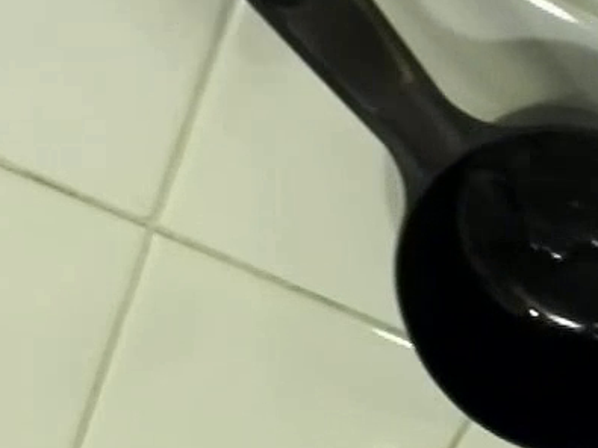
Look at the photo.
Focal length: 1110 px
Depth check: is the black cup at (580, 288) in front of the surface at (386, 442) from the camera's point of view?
Yes
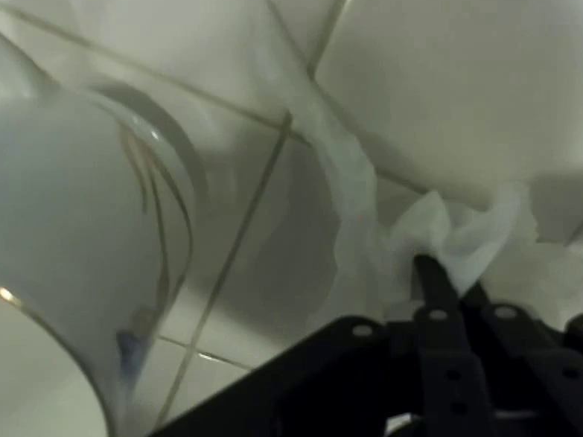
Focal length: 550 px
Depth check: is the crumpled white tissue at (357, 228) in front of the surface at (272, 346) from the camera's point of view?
Yes
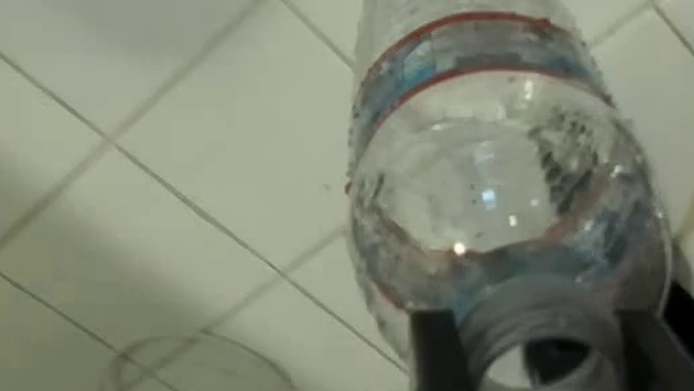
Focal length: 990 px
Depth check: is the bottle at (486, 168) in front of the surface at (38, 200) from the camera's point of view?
Yes
